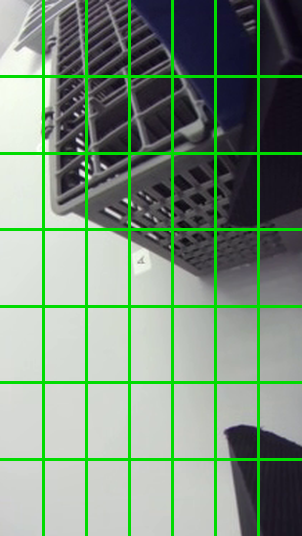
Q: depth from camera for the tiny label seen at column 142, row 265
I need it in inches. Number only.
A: 9.3
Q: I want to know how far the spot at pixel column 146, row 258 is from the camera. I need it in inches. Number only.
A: 9.2
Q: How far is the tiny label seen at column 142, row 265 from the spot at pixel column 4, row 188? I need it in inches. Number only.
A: 10.4
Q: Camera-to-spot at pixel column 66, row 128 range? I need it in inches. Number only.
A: 5.1
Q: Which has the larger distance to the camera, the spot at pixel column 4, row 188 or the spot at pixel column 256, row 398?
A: spot at pixel column 4, row 188
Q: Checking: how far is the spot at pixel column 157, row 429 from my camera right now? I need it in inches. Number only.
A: 7.6
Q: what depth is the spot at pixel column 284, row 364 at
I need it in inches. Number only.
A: 6.5
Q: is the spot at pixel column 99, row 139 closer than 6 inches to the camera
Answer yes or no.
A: yes
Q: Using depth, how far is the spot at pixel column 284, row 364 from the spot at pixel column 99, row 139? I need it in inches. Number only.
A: 5.8
